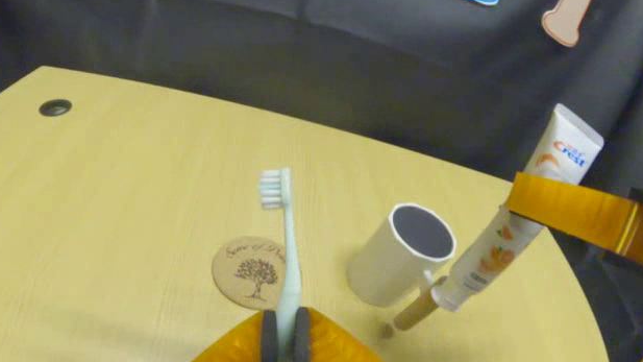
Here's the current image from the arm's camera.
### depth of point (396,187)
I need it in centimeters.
61.6 cm.

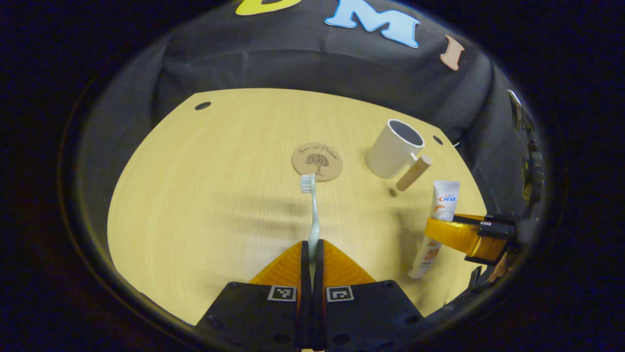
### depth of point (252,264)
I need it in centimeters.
17.4 cm.

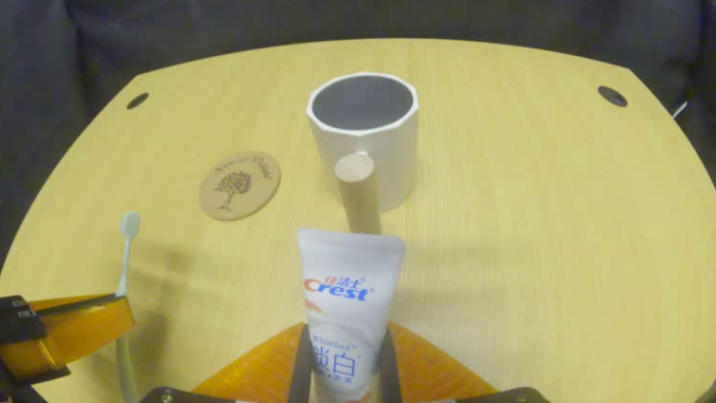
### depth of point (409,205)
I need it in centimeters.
26.0 cm.

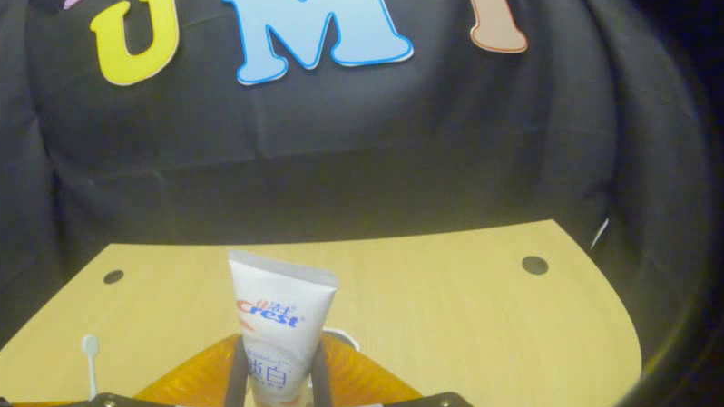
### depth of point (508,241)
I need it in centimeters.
52.7 cm.

